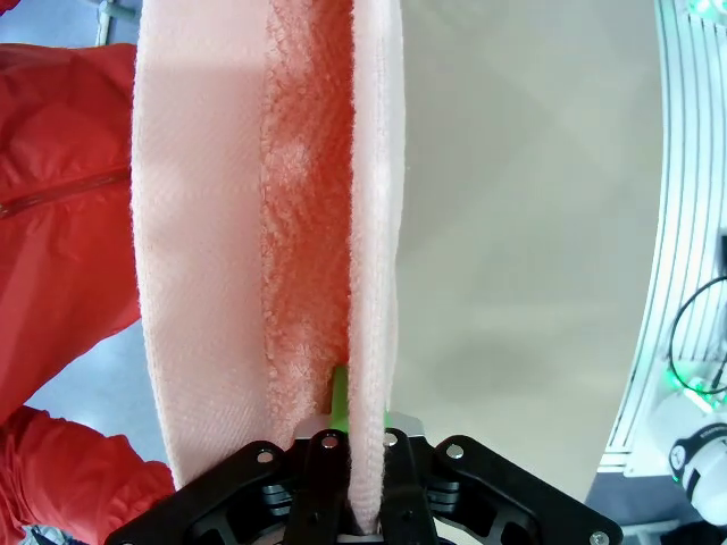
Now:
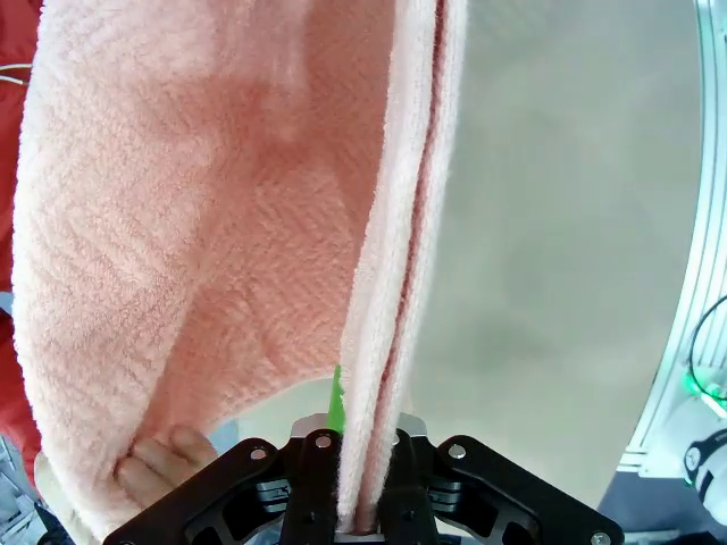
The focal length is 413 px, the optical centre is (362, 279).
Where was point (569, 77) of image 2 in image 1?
[517, 70]
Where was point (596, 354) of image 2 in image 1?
[564, 358]
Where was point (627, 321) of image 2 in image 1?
[594, 322]
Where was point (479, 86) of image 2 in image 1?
[422, 87]
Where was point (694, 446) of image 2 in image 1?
[679, 444]
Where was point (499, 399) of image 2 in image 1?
[463, 409]
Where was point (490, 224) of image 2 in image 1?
[440, 230]
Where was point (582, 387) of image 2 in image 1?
[550, 393]
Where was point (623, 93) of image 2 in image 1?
[576, 83]
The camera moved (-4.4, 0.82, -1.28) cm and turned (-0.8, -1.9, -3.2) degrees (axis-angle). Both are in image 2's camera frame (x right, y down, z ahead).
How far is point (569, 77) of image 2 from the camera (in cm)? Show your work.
Same point in image 1: (517, 70)
Lens distortion: too large to triangulate
Depth ≈ 40.4 cm
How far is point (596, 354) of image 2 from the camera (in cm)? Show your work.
Same point in image 1: (564, 358)
Lens distortion: too large to triangulate
Depth ≈ 46.7 cm
